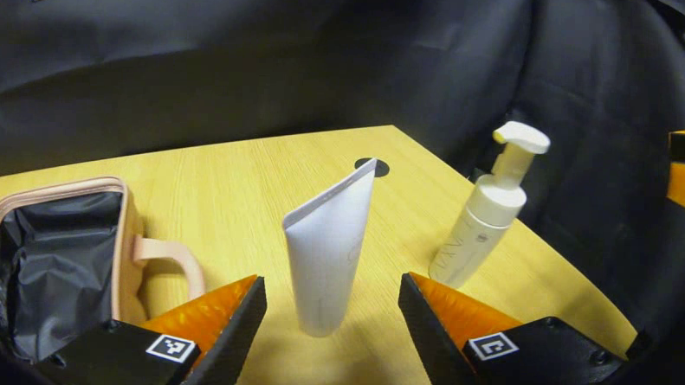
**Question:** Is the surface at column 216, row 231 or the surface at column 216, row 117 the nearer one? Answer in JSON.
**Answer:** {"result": "surface at column 216, row 231"}

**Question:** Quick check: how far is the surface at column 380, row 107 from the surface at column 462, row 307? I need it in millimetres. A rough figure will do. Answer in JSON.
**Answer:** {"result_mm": 437}

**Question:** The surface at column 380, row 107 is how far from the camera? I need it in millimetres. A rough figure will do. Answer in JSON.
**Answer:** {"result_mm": 473}

